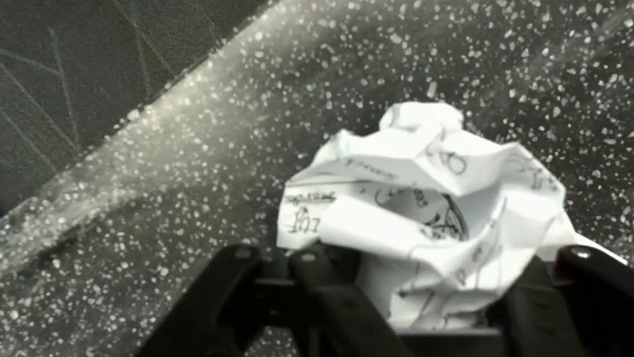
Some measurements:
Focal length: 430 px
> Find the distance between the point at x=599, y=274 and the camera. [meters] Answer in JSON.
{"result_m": 0.111}
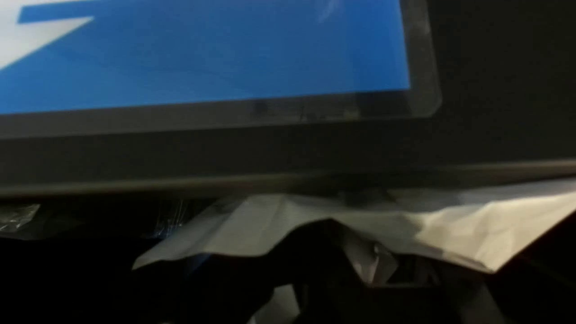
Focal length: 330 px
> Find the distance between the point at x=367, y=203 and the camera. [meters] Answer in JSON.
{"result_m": 0.091}
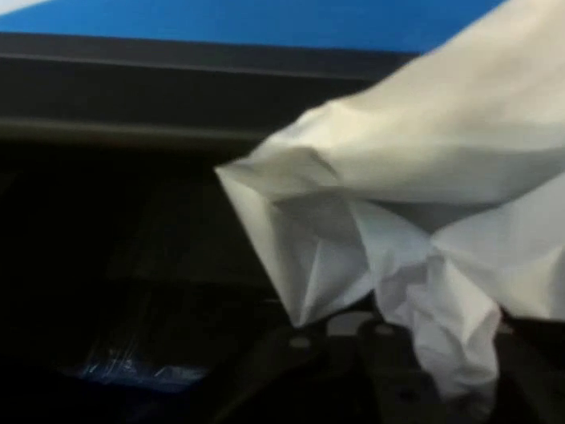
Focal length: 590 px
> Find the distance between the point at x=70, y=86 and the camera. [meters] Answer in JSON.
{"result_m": 0.126}
